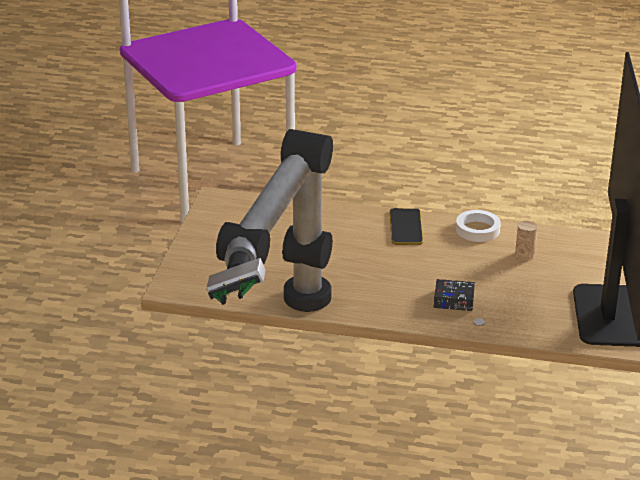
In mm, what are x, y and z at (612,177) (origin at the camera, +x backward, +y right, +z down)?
(-3320, 652, -139)

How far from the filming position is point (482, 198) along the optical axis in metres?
4.818

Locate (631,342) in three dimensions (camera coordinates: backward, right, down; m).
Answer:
(-3.129, 0.655, 0.215)

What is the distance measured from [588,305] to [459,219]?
418mm

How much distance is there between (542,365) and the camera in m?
4.070

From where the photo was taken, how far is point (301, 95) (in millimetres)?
5428

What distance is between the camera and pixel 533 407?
12.849ft

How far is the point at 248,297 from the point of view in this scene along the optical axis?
10.757 ft

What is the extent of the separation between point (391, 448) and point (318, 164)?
3.368ft

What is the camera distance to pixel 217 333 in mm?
4186

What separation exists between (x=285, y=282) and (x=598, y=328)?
683mm

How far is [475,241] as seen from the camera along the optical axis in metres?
3.477

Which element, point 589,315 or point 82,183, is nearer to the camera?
point 589,315

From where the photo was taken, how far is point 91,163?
499.6 cm

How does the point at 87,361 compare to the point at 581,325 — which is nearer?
the point at 581,325

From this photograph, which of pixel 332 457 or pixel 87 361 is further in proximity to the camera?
pixel 87 361

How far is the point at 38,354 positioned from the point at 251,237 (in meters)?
1.329
